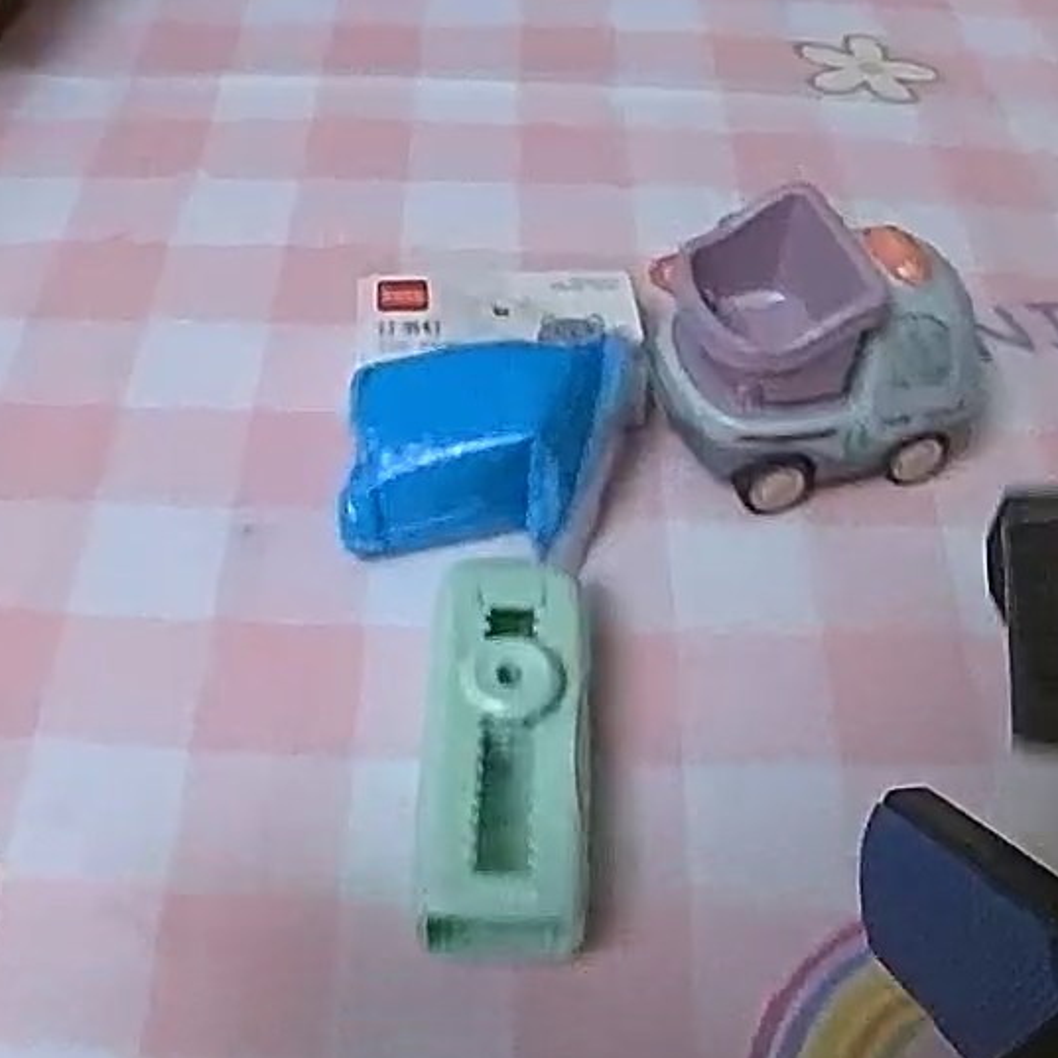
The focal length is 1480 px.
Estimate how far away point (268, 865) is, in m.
0.215
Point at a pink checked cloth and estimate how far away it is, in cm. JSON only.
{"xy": [18, 552], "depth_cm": 25.9}
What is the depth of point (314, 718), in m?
0.235
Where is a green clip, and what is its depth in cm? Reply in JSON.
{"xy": [501, 773], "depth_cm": 21.2}
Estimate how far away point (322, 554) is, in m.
0.259
